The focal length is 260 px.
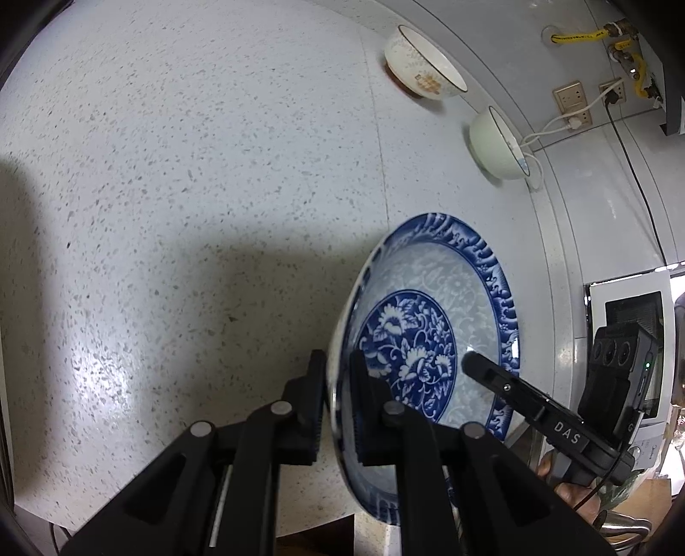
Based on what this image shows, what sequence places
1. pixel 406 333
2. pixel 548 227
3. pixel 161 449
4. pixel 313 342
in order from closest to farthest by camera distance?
pixel 161 449 < pixel 313 342 < pixel 406 333 < pixel 548 227

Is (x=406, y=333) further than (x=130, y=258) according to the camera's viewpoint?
Yes

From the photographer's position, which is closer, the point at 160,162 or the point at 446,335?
the point at 160,162

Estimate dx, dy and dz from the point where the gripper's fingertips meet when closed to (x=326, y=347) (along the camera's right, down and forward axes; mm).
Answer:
(-6, -5, 3)

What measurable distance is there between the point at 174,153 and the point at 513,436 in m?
0.455

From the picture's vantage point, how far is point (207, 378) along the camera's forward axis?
0.328 ft

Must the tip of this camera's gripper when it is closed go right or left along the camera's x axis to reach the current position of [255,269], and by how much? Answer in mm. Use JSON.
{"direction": "left", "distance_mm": 39}

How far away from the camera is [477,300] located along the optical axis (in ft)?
0.553

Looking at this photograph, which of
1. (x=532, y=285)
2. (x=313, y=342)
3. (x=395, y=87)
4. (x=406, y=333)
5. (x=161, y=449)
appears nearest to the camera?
(x=161, y=449)

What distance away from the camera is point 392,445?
0.216 ft

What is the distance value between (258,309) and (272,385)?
0.037 metres

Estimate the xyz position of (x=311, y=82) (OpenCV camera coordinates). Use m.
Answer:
(-0.022, -0.162, 0.159)

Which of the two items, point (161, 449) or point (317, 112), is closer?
point (161, 449)

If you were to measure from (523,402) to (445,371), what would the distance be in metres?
0.061

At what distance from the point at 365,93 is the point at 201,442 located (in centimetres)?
26.8

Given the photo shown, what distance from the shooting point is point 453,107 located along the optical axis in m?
0.312

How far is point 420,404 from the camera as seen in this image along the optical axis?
0.494ft

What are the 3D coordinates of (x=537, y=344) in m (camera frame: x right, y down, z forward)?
(0.337, 0.095, 0.347)

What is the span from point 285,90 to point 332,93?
0.142 feet

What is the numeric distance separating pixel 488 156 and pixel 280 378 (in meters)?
0.340

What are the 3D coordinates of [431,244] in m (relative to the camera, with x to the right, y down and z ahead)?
(0.052, -0.025, 0.140)

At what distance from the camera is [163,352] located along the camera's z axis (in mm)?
91

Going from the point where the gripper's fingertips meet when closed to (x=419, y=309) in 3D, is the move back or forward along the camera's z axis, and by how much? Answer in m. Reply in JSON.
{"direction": "forward", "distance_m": 0.029}

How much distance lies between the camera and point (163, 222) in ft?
0.321

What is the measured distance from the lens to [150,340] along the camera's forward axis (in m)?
0.089

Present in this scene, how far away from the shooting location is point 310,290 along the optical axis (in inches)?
5.30

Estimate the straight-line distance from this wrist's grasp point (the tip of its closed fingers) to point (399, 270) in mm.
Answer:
60
